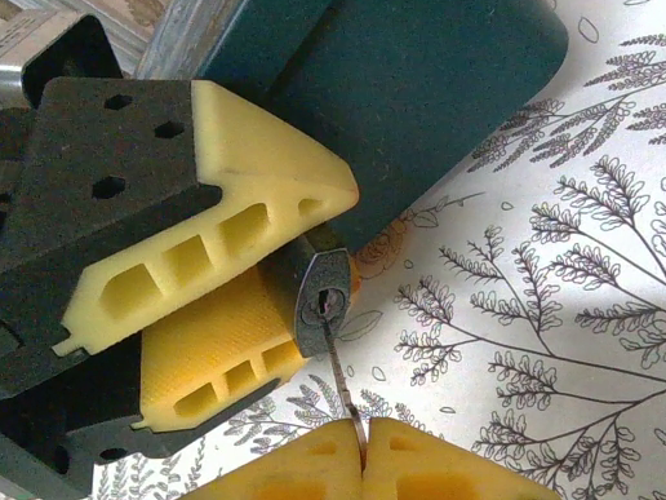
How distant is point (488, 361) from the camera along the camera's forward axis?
13.1 centimetres

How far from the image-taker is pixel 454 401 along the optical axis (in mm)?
134

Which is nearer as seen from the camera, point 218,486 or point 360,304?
point 218,486

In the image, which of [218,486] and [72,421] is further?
[72,421]

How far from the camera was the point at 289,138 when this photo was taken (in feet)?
0.349

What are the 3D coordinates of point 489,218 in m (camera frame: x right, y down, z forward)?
(0.047, -0.009, 0.149)

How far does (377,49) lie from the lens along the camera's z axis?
11.5cm

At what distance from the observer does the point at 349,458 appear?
0.076m

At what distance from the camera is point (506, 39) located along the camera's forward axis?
118 millimetres

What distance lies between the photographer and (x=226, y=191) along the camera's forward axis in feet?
0.293

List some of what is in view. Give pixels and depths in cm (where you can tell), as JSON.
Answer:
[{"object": "tiny dark padlock", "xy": [322, 295], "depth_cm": 11.2}, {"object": "key", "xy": [343, 388]}]

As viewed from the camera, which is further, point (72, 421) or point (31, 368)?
point (72, 421)

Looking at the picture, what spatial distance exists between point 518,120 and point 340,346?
0.312 feet

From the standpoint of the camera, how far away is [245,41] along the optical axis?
0.349 ft

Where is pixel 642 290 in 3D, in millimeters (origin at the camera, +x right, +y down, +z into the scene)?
(69, 9, 108)

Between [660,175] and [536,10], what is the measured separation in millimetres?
49

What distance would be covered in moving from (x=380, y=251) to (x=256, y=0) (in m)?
0.100

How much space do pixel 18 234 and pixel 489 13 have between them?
0.104 meters
